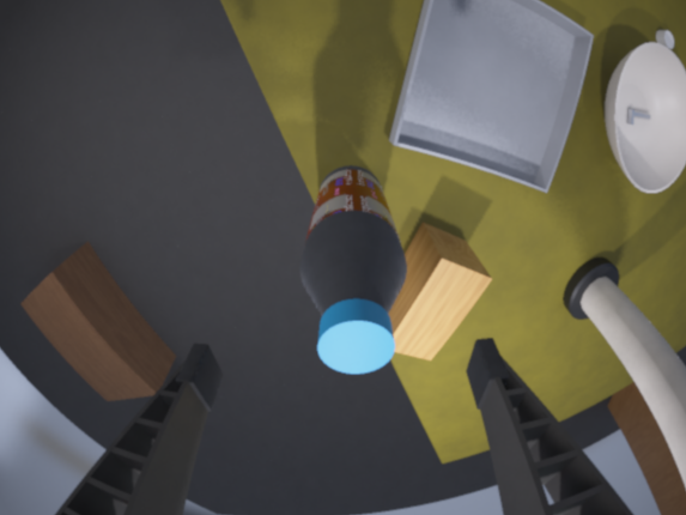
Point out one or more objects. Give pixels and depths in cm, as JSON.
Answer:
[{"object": "bowl", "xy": [663, 132], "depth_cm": 19.7}, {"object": "bottle", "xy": [353, 270], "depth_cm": 13.4}, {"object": "tray", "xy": [491, 79], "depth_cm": 21.3}, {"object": "hex key", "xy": [637, 115], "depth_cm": 20.0}, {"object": "block", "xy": [435, 291], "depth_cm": 24.1}]

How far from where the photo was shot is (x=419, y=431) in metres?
1.988

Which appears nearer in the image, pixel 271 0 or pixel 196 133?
pixel 271 0

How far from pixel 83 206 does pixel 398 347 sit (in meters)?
1.606

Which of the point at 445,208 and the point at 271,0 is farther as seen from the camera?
the point at 445,208

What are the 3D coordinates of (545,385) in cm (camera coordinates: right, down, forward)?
(34.9, 22.1, 42.8)

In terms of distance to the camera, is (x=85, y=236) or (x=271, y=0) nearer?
(x=271, y=0)

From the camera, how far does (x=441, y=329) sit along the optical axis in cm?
26.2

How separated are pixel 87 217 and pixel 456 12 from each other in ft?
5.440

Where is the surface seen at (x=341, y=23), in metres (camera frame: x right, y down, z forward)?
(-0.003, -0.186, 0.199)

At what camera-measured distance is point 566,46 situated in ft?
0.611

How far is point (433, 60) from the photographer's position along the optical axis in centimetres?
20.9

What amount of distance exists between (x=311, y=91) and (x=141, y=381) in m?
1.656

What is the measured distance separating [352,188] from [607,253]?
1.143ft

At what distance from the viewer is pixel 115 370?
126.4 centimetres

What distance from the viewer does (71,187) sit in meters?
1.080

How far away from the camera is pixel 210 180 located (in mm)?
1097

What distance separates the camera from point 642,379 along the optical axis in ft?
0.607
